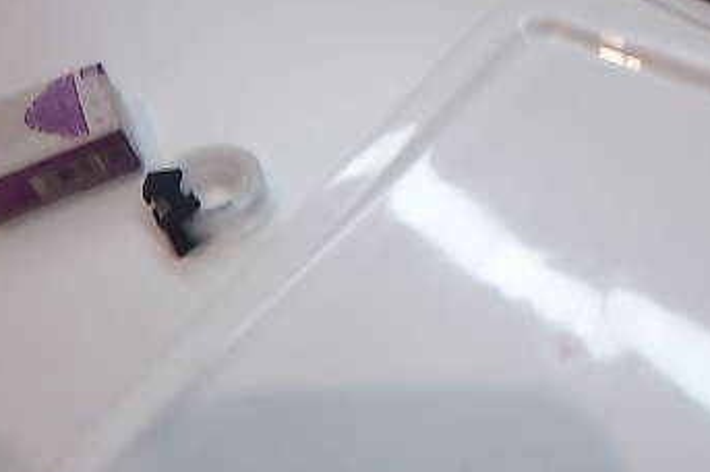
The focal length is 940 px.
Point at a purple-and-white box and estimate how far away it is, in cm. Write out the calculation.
Position in the image: (50, 139)
Opposite edges: (20, 93), (59, 196)
Apparent span = √((59 - 20)² + (196 - 93)²) = 110 px
True span ≈ 5.3 cm
Distance from the camera = focal length · true span / apparent span = 940 · 5.3 / 110 = 45.3 cm
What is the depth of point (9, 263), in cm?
42.2
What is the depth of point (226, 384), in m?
0.175
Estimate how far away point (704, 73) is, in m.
0.203
